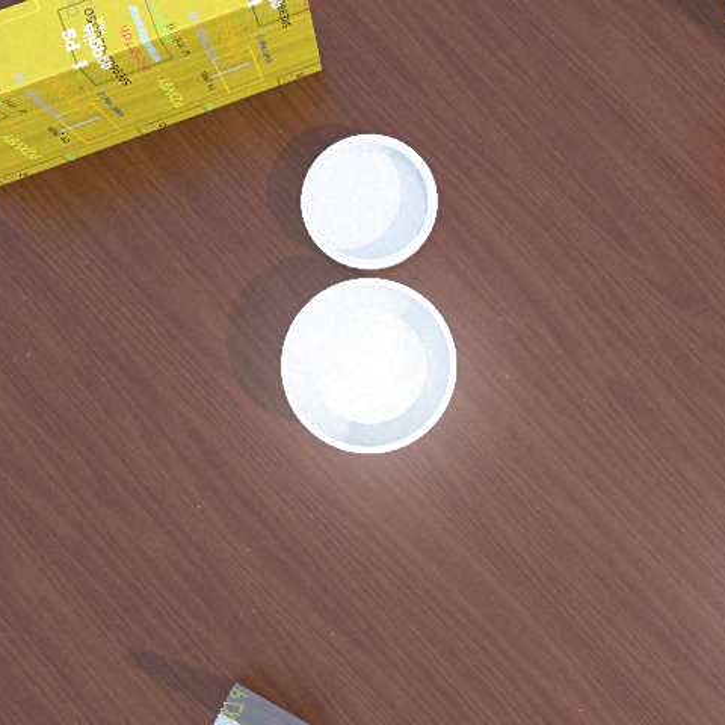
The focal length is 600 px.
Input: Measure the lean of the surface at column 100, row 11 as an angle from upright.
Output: 90 deg
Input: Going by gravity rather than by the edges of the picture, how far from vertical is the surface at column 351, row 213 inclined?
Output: 90 deg
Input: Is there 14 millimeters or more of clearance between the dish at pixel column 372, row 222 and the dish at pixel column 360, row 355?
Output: nope
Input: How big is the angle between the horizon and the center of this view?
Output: 86 deg
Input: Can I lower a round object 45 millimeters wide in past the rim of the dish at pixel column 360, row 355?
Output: yep
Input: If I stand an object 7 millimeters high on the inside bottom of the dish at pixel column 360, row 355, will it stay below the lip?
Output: yep
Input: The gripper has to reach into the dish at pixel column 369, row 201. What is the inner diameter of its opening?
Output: 60 millimeters
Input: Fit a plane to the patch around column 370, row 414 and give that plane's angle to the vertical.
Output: 89 deg
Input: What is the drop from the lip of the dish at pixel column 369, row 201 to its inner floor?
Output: 9 millimeters
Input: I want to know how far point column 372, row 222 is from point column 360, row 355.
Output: 69 millimeters
